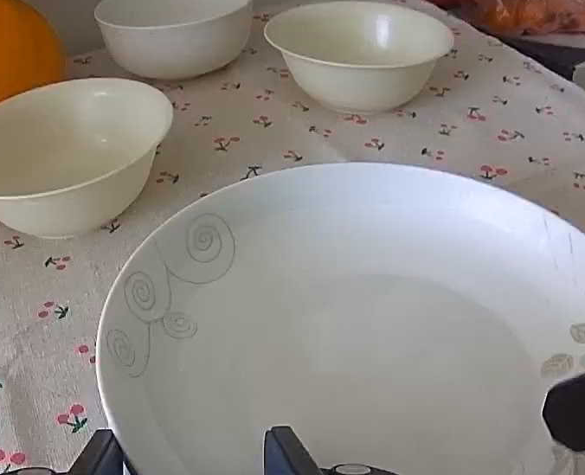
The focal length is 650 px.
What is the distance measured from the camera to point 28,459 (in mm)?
200

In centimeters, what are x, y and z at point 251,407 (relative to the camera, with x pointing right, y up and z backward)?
(-1.2, -5.0, -18.5)

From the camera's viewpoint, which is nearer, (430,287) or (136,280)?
(136,280)

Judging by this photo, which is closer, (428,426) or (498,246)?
(428,426)

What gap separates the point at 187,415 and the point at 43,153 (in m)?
0.22

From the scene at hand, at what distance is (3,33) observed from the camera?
349mm

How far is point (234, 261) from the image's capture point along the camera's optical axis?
216mm

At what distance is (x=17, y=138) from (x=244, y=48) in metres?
0.18

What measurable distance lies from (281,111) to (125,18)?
15.3 centimetres

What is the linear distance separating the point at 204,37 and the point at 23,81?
11.8 cm

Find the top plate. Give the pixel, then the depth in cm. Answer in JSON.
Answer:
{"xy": [372, 330], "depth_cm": 21.5}

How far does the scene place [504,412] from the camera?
19.0 cm

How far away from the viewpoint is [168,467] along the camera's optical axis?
0.14m

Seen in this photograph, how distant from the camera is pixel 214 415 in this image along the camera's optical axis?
174mm

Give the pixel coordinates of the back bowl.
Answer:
(173, 23)

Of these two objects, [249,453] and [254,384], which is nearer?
[249,453]

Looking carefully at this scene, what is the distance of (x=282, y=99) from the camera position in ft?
1.32

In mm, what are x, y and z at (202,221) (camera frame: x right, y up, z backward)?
(-30, 6, -214)

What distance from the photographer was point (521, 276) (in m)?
0.22
